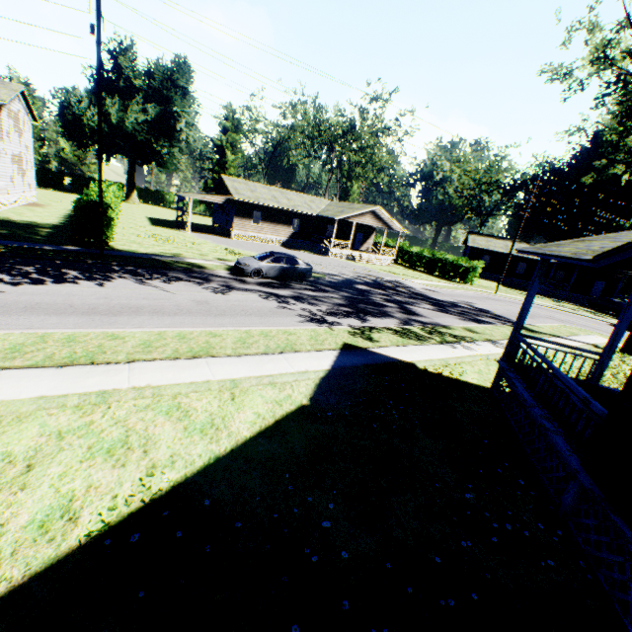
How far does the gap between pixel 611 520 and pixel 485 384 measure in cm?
644

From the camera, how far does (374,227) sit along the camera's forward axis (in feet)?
147

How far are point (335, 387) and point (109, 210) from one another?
60.7 feet

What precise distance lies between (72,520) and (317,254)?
117 feet

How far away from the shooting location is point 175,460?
5.29m

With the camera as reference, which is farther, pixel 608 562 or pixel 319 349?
pixel 319 349

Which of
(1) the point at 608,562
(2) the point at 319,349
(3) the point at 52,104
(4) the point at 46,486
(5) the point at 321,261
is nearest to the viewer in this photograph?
(4) the point at 46,486

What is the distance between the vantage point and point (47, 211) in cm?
2911

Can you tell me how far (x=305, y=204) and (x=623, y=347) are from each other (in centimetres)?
3274

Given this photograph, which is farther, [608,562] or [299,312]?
[299,312]

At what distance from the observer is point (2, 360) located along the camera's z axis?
6773mm

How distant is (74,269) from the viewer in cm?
1423

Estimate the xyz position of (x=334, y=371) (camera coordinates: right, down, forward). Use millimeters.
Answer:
(537, 1639, 9281)

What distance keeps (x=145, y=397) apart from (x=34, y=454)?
78.2 inches

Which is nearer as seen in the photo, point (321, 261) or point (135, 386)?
point (135, 386)

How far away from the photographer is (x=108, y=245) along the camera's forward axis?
18.8 m

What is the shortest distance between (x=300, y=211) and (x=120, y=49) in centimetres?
4126

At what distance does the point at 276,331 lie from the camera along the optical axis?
449 inches

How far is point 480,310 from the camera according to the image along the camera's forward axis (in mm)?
23391

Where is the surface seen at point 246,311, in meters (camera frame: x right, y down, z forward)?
(-2.90, -0.19, 13.18)

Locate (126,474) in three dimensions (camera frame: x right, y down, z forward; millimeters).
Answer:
(-2913, 2441, 4867)

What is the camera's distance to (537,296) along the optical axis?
131ft

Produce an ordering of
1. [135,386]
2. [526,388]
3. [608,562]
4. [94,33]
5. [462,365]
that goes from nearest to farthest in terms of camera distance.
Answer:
1. [608,562]
2. [135,386]
3. [526,388]
4. [462,365]
5. [94,33]
